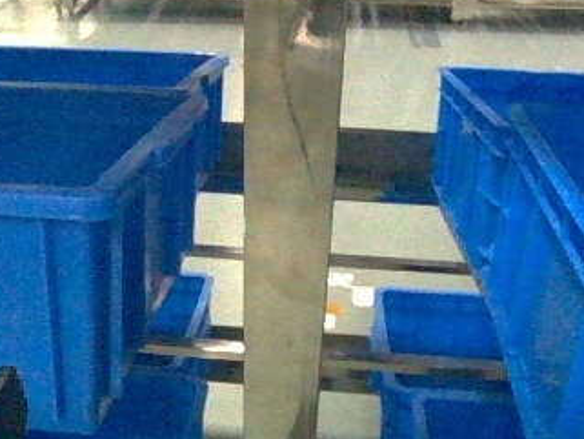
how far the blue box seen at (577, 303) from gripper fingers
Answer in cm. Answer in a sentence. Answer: Right now, the blue box seen at (577, 303) is 36.5 cm from the gripper tips.
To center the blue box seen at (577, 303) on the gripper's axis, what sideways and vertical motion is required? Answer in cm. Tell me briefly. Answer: You'd move 17.1 cm right and 19.1 cm down.
